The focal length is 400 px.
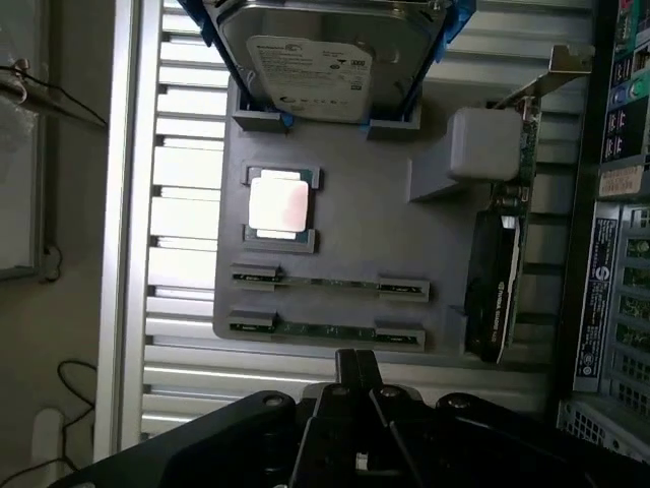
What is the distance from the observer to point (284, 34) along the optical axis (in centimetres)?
17.8

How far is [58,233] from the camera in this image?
118.9 centimetres

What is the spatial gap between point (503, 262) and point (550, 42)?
19.6 centimetres

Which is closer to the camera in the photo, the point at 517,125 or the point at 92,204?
the point at 517,125

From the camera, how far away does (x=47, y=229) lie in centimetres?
119.0

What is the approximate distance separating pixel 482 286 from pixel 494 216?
45 mm

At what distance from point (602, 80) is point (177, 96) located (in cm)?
31.8

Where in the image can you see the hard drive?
(331, 46)

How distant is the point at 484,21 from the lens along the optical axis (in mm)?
306

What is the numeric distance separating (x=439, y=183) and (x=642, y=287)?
0.17 metres

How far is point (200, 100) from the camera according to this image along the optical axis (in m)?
0.31

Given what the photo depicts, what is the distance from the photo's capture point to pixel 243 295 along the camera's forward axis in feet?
1.02

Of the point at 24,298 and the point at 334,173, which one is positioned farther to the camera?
the point at 24,298

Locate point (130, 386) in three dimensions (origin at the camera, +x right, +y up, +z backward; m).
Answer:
(-0.158, -0.113, -0.324)

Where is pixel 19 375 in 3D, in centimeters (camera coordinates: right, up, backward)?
(-94.3, -39.3, -122.5)

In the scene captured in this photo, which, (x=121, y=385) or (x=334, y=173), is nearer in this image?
(x=334, y=173)

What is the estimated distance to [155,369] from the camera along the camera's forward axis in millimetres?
323

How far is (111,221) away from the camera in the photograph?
1.039 ft
